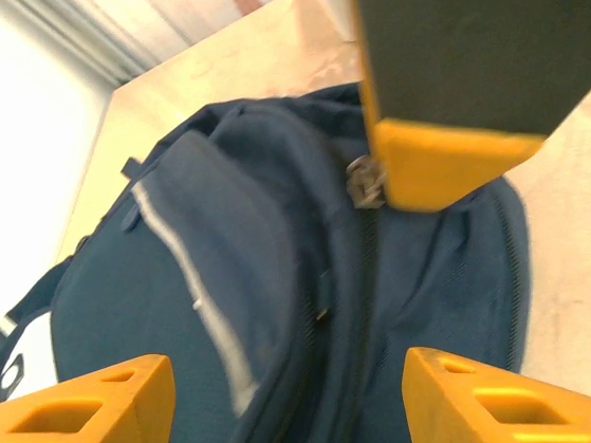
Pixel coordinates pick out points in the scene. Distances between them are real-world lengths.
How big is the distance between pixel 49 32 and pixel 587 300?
728 millimetres

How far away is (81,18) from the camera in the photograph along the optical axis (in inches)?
23.28

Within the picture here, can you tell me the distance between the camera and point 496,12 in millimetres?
70

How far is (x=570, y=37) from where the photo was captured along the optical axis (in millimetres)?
72

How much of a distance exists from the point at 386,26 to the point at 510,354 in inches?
6.47

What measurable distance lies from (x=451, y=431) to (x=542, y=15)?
71 millimetres

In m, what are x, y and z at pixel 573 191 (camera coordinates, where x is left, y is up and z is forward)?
(-0.152, 0.016, 0.229)

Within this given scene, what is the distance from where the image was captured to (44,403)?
0.069 m

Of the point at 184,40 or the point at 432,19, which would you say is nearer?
the point at 432,19

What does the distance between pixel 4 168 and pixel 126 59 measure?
0.254 m

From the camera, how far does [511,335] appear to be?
185 millimetres

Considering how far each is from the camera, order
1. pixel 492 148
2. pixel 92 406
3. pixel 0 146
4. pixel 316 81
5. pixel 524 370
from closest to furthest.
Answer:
pixel 92 406 < pixel 492 148 < pixel 524 370 < pixel 316 81 < pixel 0 146

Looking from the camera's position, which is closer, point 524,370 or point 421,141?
point 421,141

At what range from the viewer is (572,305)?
20.7 cm

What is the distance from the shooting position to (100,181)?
530 mm

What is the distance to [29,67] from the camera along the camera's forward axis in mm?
593

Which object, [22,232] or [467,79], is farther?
[22,232]

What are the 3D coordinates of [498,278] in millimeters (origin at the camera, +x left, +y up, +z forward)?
(-93, -26, 192)

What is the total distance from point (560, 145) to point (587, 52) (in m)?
0.200

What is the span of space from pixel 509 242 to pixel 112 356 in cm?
22.2

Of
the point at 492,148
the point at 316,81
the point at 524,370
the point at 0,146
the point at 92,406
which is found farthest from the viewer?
the point at 0,146

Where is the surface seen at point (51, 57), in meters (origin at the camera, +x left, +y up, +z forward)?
(0.386, 0.259, 0.630)

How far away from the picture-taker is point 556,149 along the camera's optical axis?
24.3 centimetres
